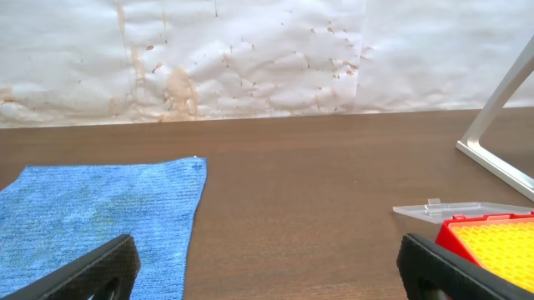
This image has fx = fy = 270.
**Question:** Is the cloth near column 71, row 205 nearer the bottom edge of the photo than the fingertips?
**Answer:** no

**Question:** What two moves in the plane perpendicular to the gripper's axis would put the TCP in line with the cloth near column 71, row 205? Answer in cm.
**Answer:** 27.4 to the left / 15.6 down

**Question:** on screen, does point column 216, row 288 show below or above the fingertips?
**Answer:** below

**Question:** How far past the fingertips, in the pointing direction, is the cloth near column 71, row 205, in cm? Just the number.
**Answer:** 20.6

